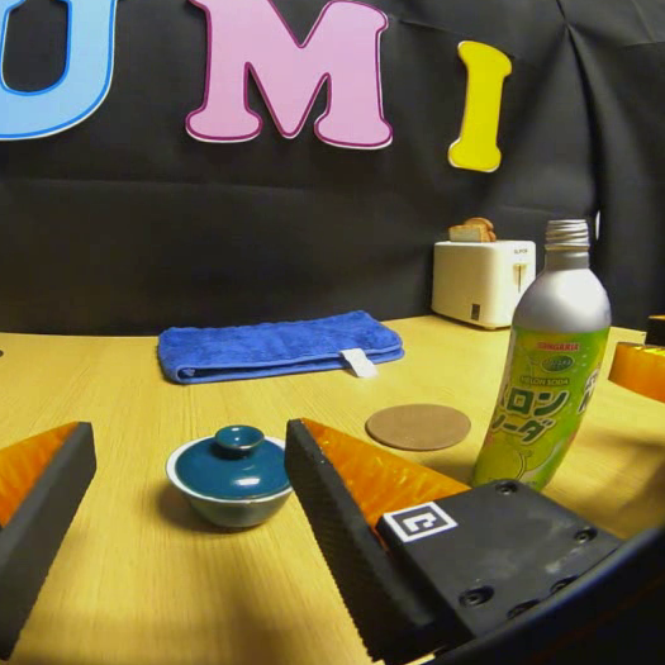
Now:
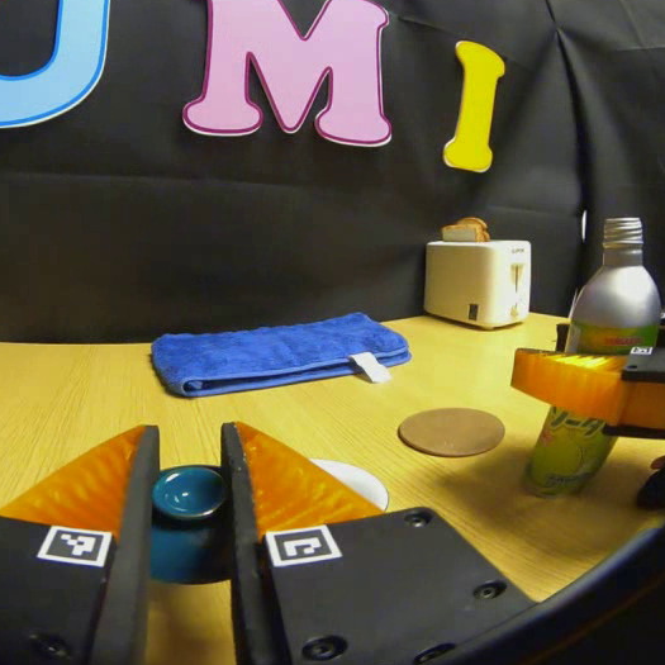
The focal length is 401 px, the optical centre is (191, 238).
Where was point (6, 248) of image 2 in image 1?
[27, 248]
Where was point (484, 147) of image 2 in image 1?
[491, 147]
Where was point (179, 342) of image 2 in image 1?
[183, 335]
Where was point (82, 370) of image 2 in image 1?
[93, 359]
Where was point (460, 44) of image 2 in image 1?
[463, 45]
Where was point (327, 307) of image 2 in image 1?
[329, 305]
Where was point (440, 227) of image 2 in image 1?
[447, 227]
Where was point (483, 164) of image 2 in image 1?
[490, 163]
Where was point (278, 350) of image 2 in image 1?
[272, 343]
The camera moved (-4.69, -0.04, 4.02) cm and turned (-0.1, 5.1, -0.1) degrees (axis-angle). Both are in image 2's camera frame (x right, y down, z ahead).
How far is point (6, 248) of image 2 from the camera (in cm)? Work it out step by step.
Same point in image 1: (27, 248)
Lens distortion: too large to triangulate
Estimated depth ≈ 54.4 cm
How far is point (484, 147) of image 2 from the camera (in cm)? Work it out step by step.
Same point in image 1: (491, 147)
Lens distortion: too large to triangulate
Estimated depth ≈ 63.5 cm
